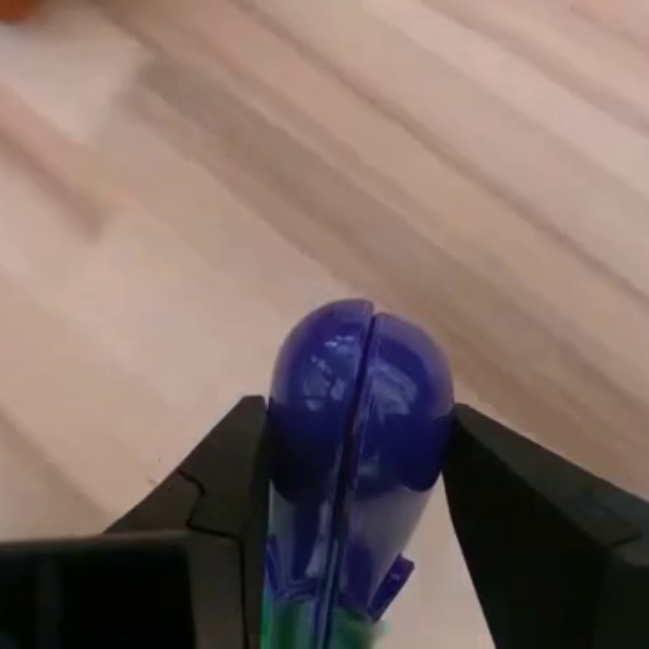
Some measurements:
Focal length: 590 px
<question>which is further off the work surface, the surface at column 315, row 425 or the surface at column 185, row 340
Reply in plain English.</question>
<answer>It's the surface at column 315, row 425.</answer>
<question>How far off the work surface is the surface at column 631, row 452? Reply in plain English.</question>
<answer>Its height is 0 mm.</answer>
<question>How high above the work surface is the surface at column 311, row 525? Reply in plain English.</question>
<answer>It's 90 mm up.</answer>
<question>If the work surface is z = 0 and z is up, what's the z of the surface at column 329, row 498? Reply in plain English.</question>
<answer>Its height is 92 mm.</answer>
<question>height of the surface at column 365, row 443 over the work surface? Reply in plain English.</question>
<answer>Its height is 95 mm.</answer>
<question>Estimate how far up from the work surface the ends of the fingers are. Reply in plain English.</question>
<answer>I'd estimate 71 mm.</answer>
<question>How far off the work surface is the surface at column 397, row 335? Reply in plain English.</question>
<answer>Its height is 92 mm.</answer>
